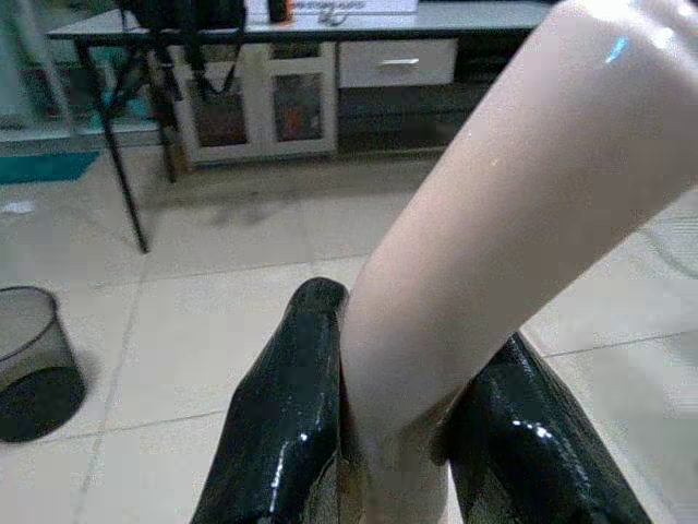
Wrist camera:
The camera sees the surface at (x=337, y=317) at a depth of 0.070 meters.
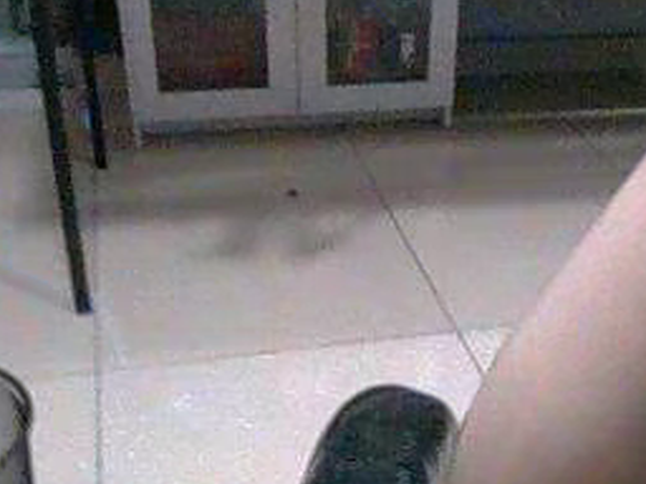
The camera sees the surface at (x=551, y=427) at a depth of 0.058 meters.
